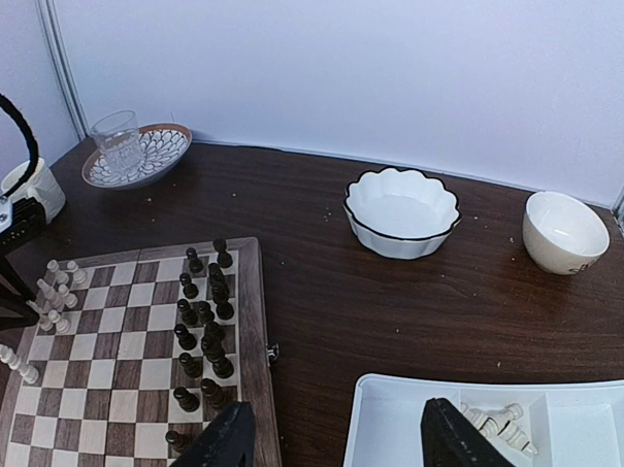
the board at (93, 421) horizontal side vs hand ... left
fingertip-to-white scalloped bowl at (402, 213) distance ... 37.2 centimeters
claw tip to the white tray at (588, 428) distance ... 30.5 centimeters
the board up/down offset (gripper frame) ... 14.8 centimeters down
the board depth along approach from the fingertips ... 7.3 centimeters
